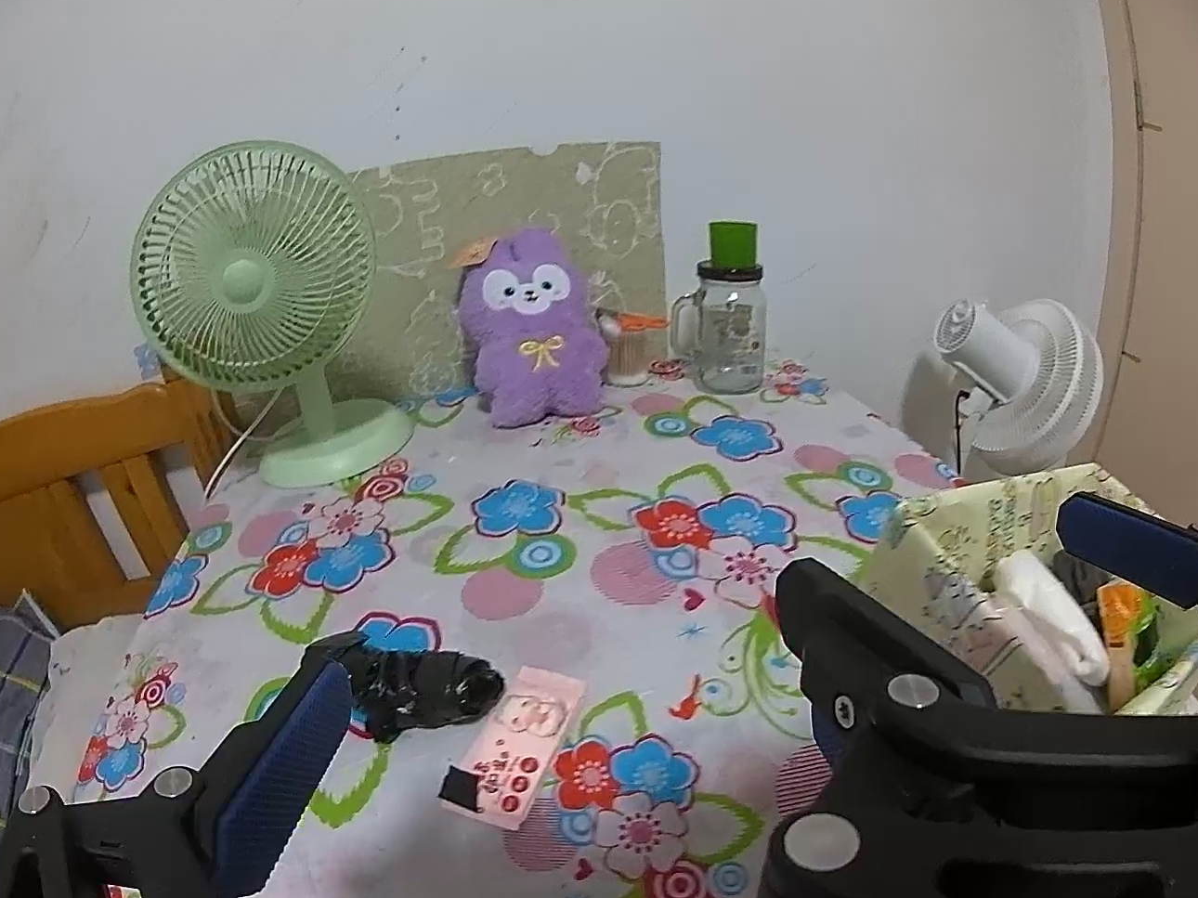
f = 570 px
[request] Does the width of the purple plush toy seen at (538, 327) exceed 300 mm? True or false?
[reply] false
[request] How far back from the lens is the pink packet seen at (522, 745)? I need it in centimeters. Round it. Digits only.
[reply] 25
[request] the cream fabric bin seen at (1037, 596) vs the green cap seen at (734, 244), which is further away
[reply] green cap
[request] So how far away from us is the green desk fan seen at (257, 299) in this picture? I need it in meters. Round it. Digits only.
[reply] 0.37
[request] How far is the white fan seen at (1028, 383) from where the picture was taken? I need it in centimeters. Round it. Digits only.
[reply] 63
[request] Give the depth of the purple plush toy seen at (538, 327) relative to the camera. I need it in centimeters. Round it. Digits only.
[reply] 55
